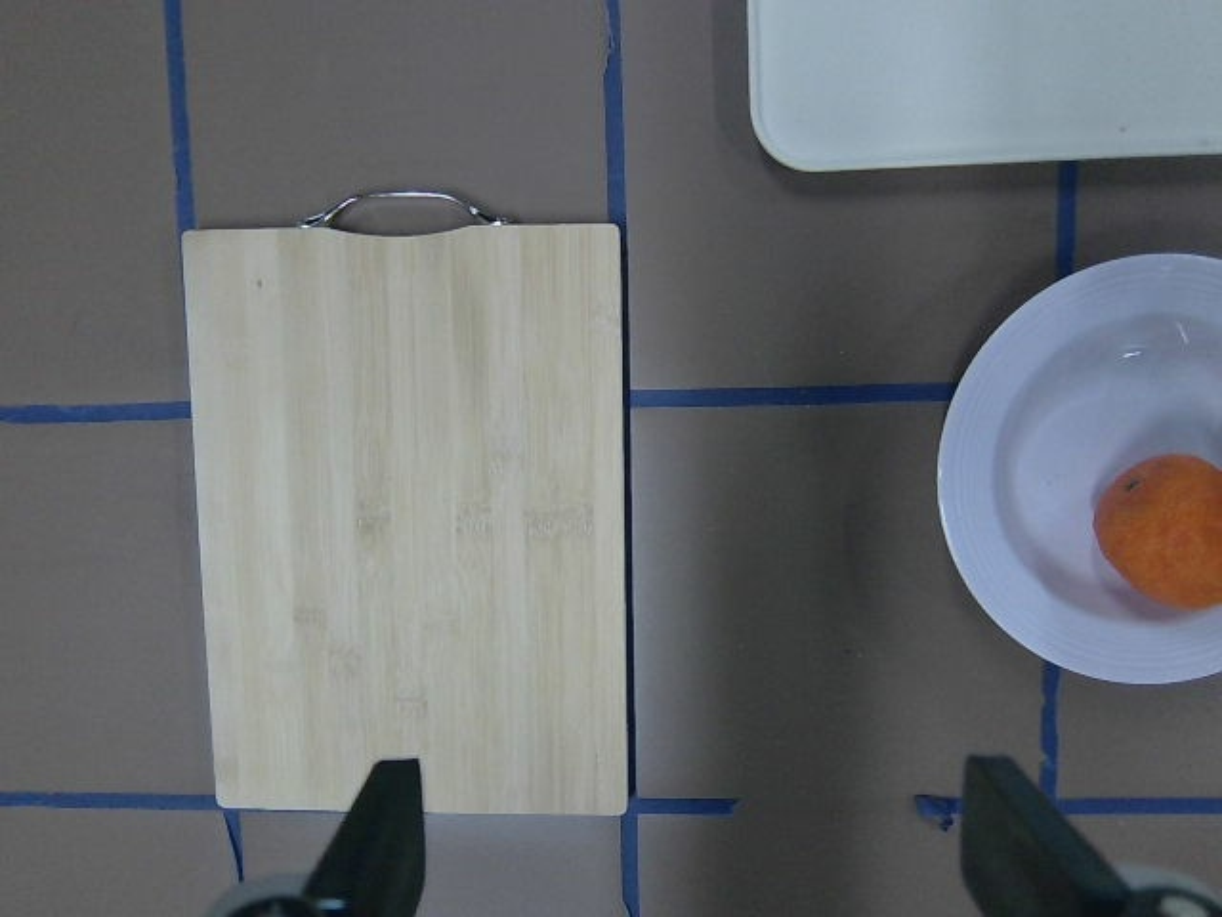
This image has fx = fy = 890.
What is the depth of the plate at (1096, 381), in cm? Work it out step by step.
Physical size ≈ 20.9 cm
Opposite edges: (1079, 272), (1079, 673)
Apparent size = 673 − 272 = 401 px
Depth = focal length × physical size / apparent size = 890 × 20.9 / 401 = 46.4 cm
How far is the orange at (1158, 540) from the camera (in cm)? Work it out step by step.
Physical size ≈ 7.3 cm
Opposite edges: (1158, 457), (1158, 600)
Apparent size = 600 − 457 = 143 px
Depth = focal length × physical size / apparent size = 890 × 7.3 / 143 = 45.4 cm
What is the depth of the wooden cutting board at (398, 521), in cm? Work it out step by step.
Physical size ≈ 24.0 cm
Opposite edges: (199, 525), (623, 518)
Apparent size = √((623 − 199)² + (525 − 518)²) = 424 px
Depth = focal length × physical size / apparent size = 890 × 24.0 / 424 = 50.4 cm
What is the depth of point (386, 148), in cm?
48.4
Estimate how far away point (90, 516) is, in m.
0.514
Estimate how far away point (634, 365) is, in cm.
49.1
